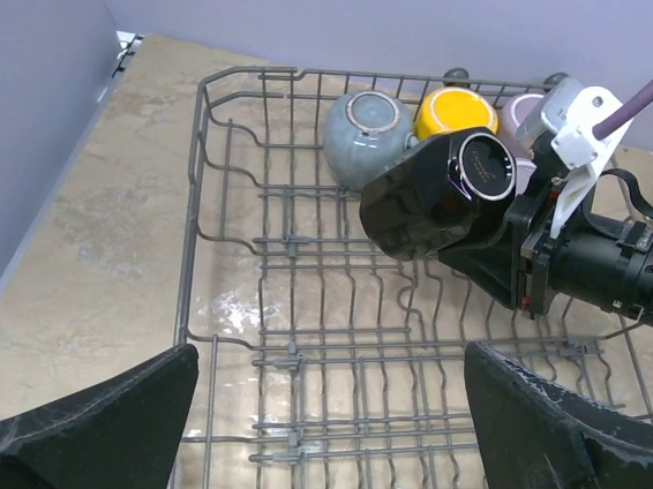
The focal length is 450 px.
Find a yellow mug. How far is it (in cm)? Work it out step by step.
Position in the image: (450, 108)
Edges: (417, 115), (493, 107)
Size in pixels = sqrt((493 - 417)^2 + (115 - 107)^2) = 76 px
True size ≈ 8.3 cm
Distance from the camera = focal length * true size / size in pixels = 450 * 8.3 / 76 = 49.1 cm
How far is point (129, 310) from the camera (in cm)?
43.5
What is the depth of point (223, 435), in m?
0.400
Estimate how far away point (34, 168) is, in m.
0.483
